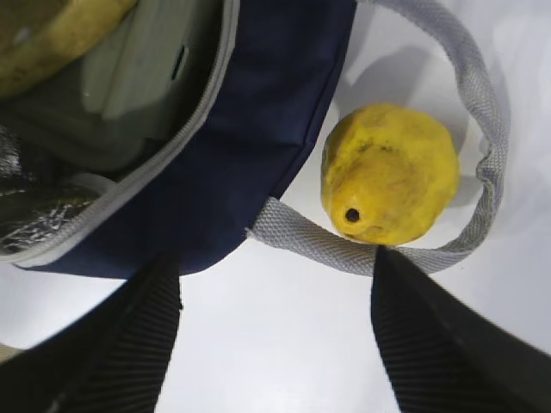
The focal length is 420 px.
From the look of it, the surface at (21,315) is 34 centimetres from the camera.
From the look of it, the surface at (286,224) is 18 centimetres from the camera.
distance from the surface at (129,107) to the surface at (164,236) is roughly 8 centimetres
From the look of it, the surface at (291,395) is 28 centimetres from the camera.
From the viewpoint of this photo, the surface at (27,291) is 34 centimetres away.
From the surface at (286,224) to the surface at (21,315) it is 28 centimetres.
The scene depth at the surface at (136,367) is 9 centimetres.
The surface at (129,107) and the surface at (164,236) differ in depth, and the closer of them is the surface at (164,236).
